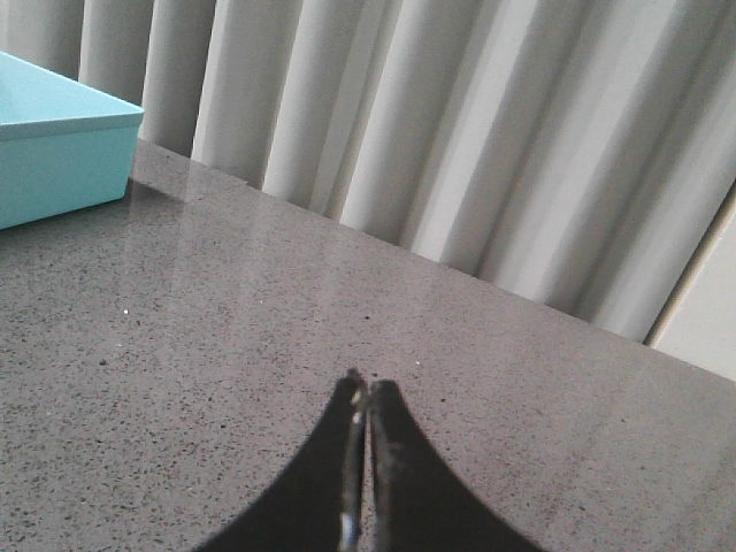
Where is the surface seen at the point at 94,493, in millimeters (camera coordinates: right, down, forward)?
(-147, 121, 300)

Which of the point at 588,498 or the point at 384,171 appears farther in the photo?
the point at 384,171

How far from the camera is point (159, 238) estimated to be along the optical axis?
1.875ft

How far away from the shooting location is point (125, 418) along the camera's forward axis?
35.1 cm

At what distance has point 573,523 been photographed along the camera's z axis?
37.8 centimetres

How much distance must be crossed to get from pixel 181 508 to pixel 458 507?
0.282 meters

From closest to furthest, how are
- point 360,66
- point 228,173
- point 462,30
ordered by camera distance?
point 462,30, point 360,66, point 228,173

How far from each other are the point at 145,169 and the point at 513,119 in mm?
462

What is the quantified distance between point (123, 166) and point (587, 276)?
55.1 cm

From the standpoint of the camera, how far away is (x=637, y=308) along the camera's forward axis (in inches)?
26.39

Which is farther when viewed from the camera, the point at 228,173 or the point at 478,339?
the point at 228,173

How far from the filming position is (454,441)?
1.376 feet

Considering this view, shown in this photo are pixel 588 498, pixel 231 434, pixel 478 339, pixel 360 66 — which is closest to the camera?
pixel 231 434

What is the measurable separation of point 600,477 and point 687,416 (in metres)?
0.178

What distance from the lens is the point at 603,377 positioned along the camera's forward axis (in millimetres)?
573

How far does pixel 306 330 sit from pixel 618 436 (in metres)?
0.283

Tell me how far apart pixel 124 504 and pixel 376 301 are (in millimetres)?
326

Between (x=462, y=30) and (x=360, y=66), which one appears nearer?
(x=462, y=30)

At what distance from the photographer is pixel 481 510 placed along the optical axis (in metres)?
0.069

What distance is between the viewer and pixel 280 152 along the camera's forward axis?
756 mm

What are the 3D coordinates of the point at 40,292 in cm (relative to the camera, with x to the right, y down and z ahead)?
(-25.6, 2.2, 43.9)

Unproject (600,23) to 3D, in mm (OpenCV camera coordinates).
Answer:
(245, -258, 610)

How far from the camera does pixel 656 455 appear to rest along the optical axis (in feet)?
1.558
